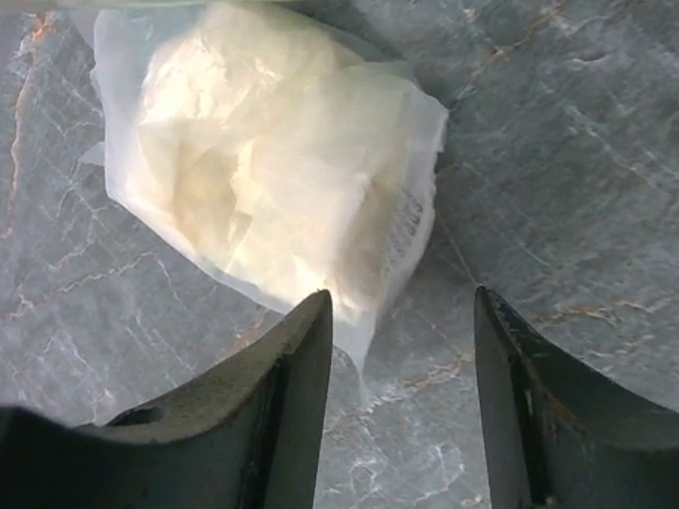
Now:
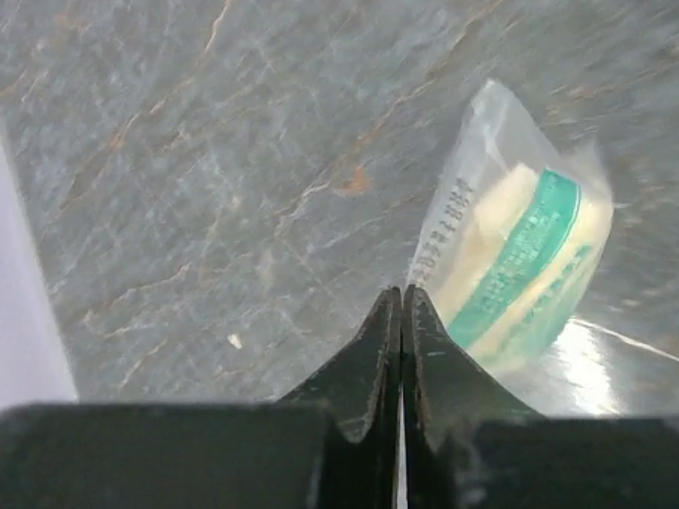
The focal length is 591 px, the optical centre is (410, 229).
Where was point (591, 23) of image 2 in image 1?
[583, 180]
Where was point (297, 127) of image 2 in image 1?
[154, 311]
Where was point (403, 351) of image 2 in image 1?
on the gripper
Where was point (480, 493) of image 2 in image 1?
on the gripper
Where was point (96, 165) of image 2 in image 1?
out of view
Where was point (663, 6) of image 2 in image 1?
out of view
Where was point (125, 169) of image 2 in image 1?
out of view
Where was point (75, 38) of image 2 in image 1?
out of view
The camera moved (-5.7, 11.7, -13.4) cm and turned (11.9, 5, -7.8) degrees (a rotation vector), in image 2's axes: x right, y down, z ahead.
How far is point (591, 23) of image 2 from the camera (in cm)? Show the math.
Same point in image 1: (583, 180)
Lens distortion: small
Without the rotation = (583, 180) rotated by (-11.9, -5, 7.8) degrees = (526, 323)
Shift in y = 323 - 23 = 300 px
Pixels from centre = 323 - 229 = 94 px
Depth = (focal length × move down - pixels from centre × move ahead) / shift = (591 × 11.7 - 94 × (-13.4)) / 300 = (6914.7 - (-1259.6)) / 300 = 8174.3 / 300 = 27.2 cm
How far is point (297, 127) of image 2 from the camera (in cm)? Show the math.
Same point in image 1: (154, 311)
Lens distortion: small
Without the rotation = (154, 311) rotated by (-11.9, -5, 7.8) degrees = (57, 405)
Shift in y = 405 - 127 = 278 px
Pixels from centre = 405 - 229 = 176 px
Depth = (focal length × move down - pixels from centre × move ahead) / shift = (591 × 11.7 - 176 × (-13.4)) / 278 = (6914.7 - (-2358.4)) / 278 = 9273.1 / 278 = 33.4 cm
